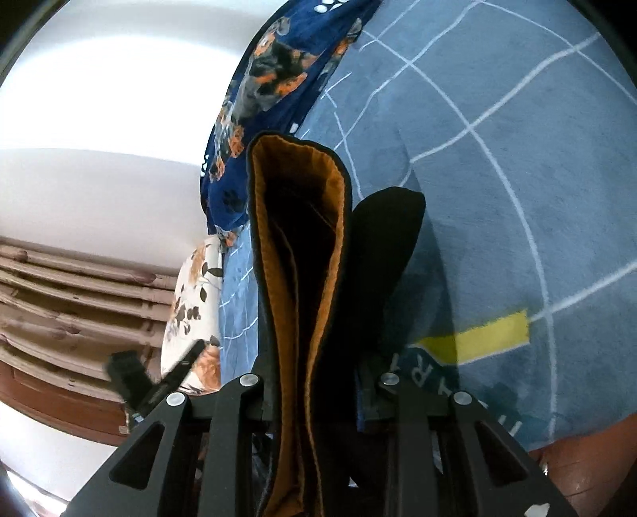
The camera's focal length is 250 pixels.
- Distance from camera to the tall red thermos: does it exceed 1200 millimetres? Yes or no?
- The camera can't see the tall red thermos from here.
